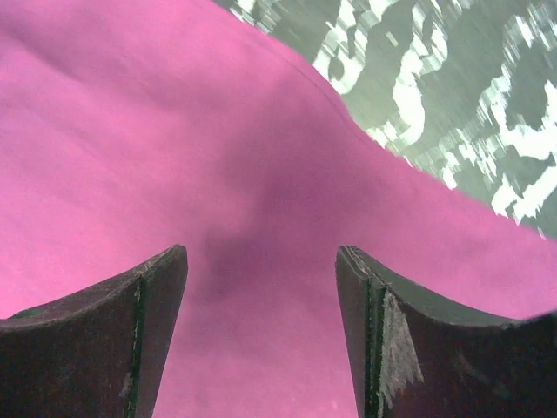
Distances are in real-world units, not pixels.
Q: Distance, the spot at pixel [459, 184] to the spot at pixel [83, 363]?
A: 22.5 centimetres
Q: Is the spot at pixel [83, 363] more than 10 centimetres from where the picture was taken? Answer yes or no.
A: no
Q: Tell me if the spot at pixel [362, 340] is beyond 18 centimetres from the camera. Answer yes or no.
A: no
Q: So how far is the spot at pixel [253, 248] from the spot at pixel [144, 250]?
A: 6.8 centimetres
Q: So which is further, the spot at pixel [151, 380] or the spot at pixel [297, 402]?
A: the spot at pixel [297, 402]
